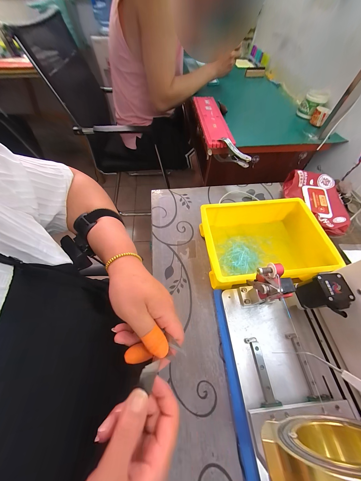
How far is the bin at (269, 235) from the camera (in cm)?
36.7
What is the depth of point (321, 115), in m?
0.542
